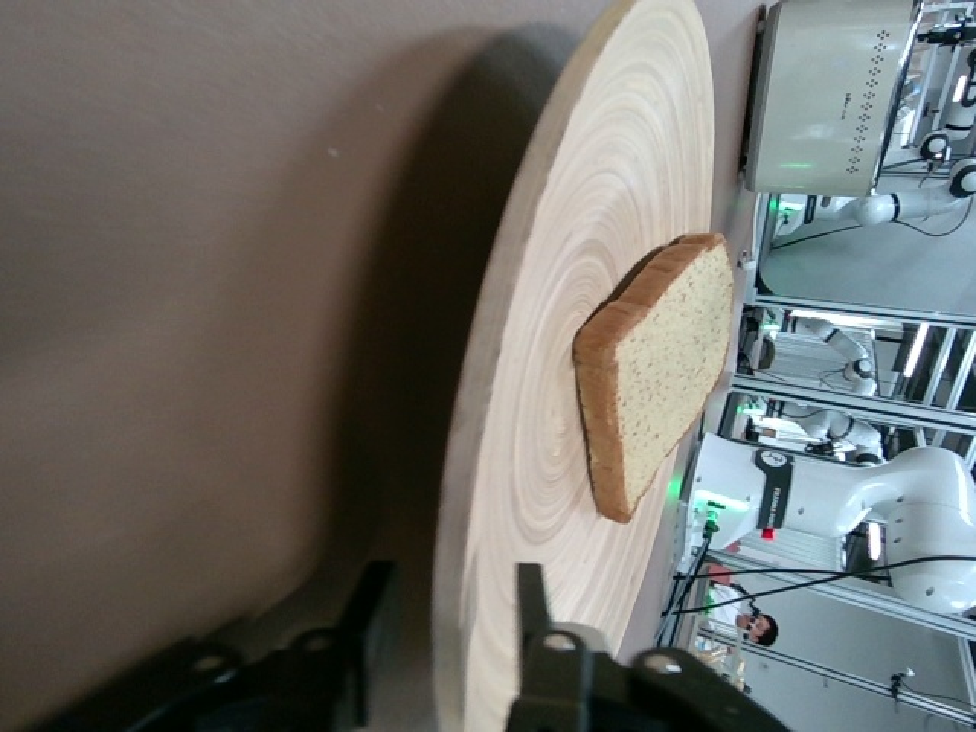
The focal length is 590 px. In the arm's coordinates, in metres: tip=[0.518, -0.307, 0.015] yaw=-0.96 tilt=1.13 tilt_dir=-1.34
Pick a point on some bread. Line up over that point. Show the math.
Bread: pixel (648, 354)
Where the gripper would land: (395, 573)
Error right in the image ≈ 0.157 m
Error up in the image ≈ 0.016 m
Image right, in the arm's axes = (cos(yaw), sin(yaw)) = (cos(-0.96), sin(-0.96)) = (0.574, -0.819)
Image up, in the arm's axes = (-sin(yaw), cos(yaw)) = (0.819, 0.574)
Move = error right × image right + error up × image up = 0.157 × (0.574, -0.819) + 0.016 × (0.819, 0.574) = (0.103, -0.119) m
New position = tip + move = (0.518, -0.307) + (0.103, -0.119) = (0.621, -0.426) m
Length of the move = √(0.103² + (-0.119)²) = 0.157 m
Lined up before the move (within 0.02 m)? 0.157 ≥ 0.02, so no
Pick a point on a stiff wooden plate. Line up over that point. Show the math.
Stiff wooden plate: pixel (615, 174)
Where the gripper would land: (395, 573)
Error right in the image ≈ 0.137 m
Error up in the image ≈ 0.098 m
Image right, in the arm's axes = (cos(yaw), sin(yaw)) = (cos(-0.96), sin(-0.96)) = (0.574, -0.819)
Image up, in the arm's axes = (-sin(yaw), cos(yaw)) = (0.819, 0.574)
Move = error right × image right + error up × image up = 0.137 × (0.574, -0.819) + 0.098 × (0.819, 0.574) = (0.159, -0.056) m
New position = tip + move = (0.518, -0.307) + (0.159, -0.056) = (0.677, -0.363) m
Length of the move = √(0.159² + (-0.056)²) = 0.169 m
Lined up before the move (within 0.02 m)? 0.169 ≥ 0.02, so no
